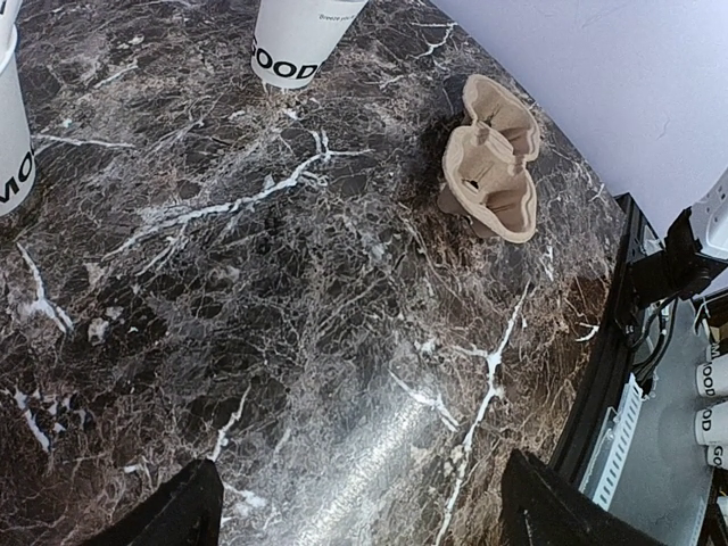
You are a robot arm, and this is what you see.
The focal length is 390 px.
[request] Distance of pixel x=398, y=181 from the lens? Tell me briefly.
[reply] About 32.8 cm from the camera.
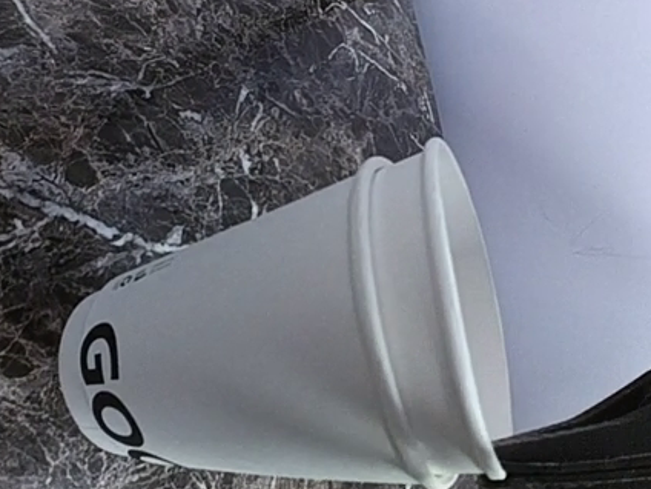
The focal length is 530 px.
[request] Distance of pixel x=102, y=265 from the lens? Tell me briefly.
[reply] About 21.1 cm from the camera.
